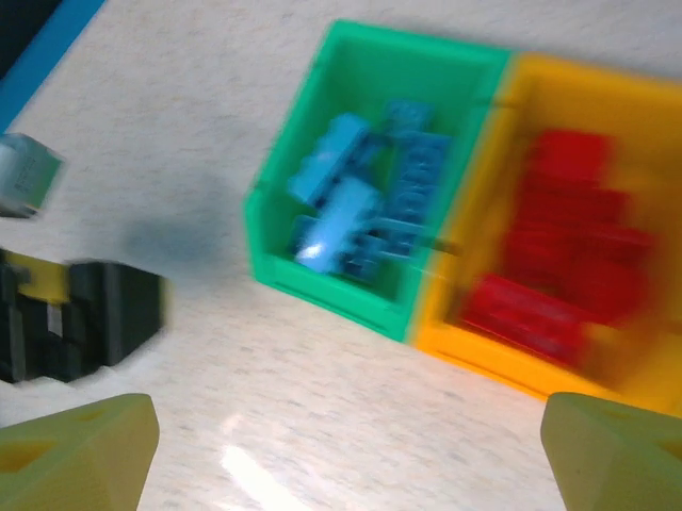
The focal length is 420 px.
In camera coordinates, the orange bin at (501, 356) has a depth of 0.236m.
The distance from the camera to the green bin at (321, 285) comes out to 0.278m.
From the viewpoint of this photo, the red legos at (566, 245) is 0.254m away.
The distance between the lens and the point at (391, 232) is 0.286m.
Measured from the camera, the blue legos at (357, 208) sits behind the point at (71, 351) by 0.053m.
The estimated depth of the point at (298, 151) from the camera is 0.285m.
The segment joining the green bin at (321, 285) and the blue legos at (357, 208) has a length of 0.057m.
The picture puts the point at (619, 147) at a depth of 0.262m.
